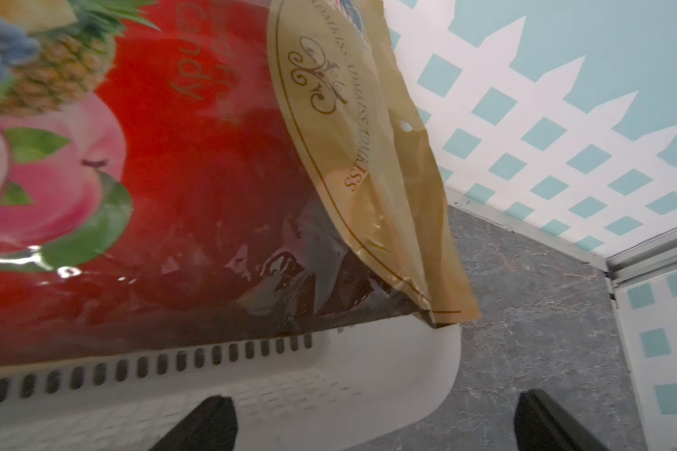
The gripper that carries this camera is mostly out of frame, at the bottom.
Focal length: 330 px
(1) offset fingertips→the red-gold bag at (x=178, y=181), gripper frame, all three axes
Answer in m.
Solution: 0.070 to the left, 0.051 up, 0.048 forward
